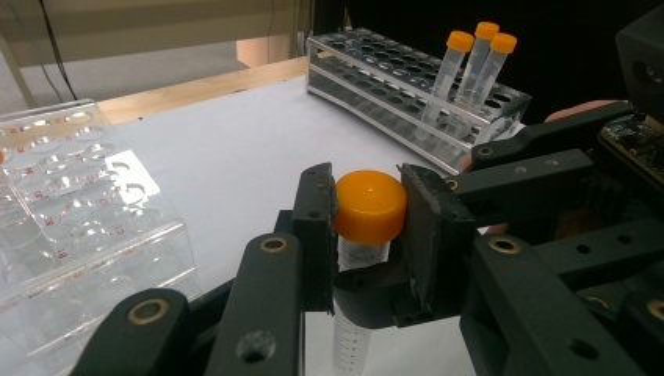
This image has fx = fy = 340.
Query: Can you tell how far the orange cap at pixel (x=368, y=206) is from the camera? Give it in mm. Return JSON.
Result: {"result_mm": 95}
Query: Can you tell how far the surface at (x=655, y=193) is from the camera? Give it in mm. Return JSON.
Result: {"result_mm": 94}
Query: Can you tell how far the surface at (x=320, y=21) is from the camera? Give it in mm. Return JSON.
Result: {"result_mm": 1447}
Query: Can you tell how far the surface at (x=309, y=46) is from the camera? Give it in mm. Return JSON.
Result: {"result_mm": 421}
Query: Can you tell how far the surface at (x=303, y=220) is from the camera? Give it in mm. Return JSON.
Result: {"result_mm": 77}
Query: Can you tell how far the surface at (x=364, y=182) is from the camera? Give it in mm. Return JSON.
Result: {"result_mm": 105}
